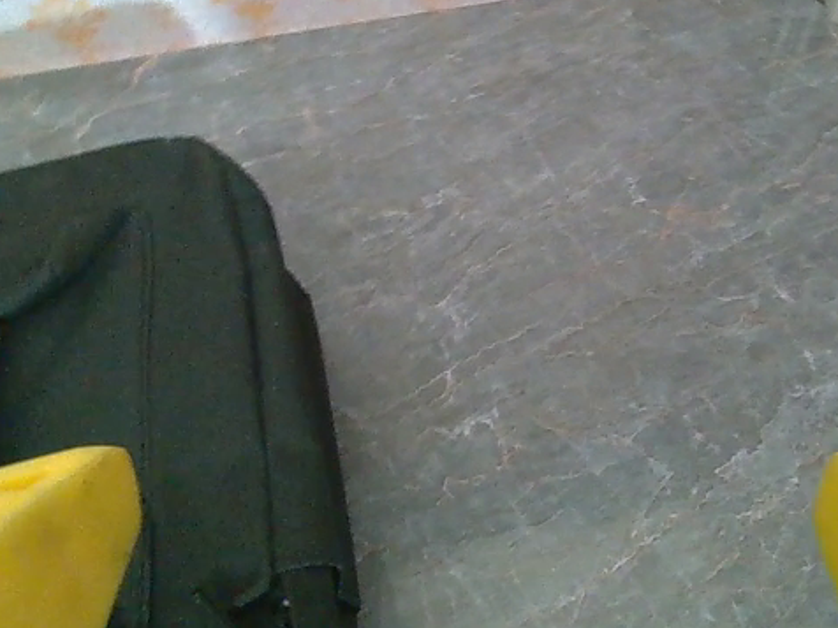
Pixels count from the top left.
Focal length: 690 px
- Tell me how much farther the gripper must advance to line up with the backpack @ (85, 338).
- 0.162 metres from the fingertips.
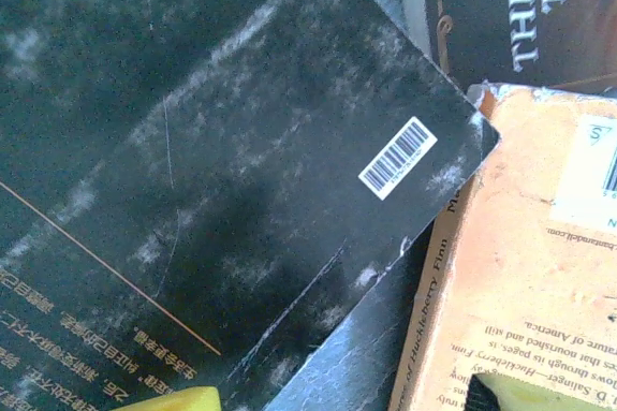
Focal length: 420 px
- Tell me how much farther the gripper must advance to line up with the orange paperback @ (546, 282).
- 0.047 metres from the fingertips.
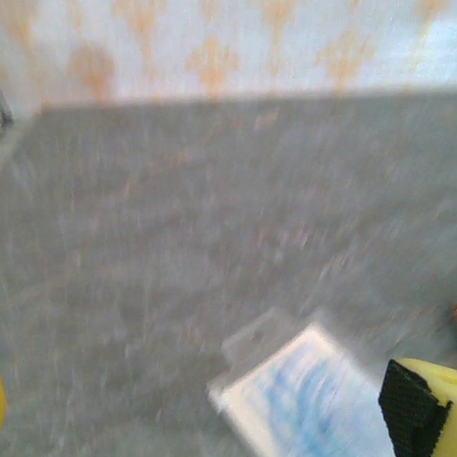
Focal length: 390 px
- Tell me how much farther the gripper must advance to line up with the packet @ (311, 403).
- 0.081 metres from the fingertips.
